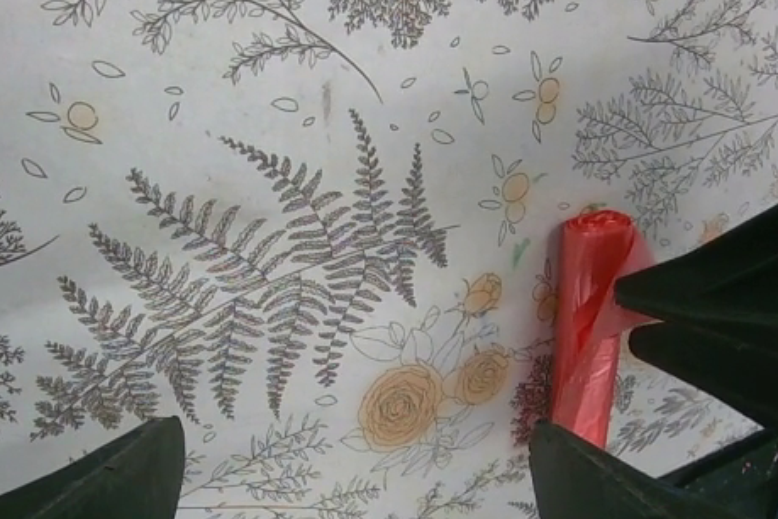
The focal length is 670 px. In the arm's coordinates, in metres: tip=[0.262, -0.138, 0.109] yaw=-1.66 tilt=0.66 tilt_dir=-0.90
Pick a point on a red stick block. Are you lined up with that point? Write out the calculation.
Red stick block: at (604, 248)
Where the gripper would land, going straight down: (225, 308)
Gap right in the picture: about 0.150 m
Gap up in the picture: about 0.005 m
Picture right, in the arm's axes = (cos(yaw), sin(yaw)) = (cos(-1.66), sin(-1.66)) = (-0.089, -0.996)
Picture up, in the arm's axes = (-sin(yaw), cos(yaw)) = (0.996, -0.089)
Move = gap right * picture right + gap up * picture up = 0.150 * (-0.089, -0.996) + 0.005 * (0.996, -0.089) = (-0.008, -0.150) m
Target = tip + move = (0.262, -0.138) + (-0.008, -0.150) = (0.254, -0.288) m
Distance to move = sqrt((-0.008)^2 + (-0.150)^2) = 0.150 m
Lined up (within 0.02 m)? 0.150 >= 0.02, so no
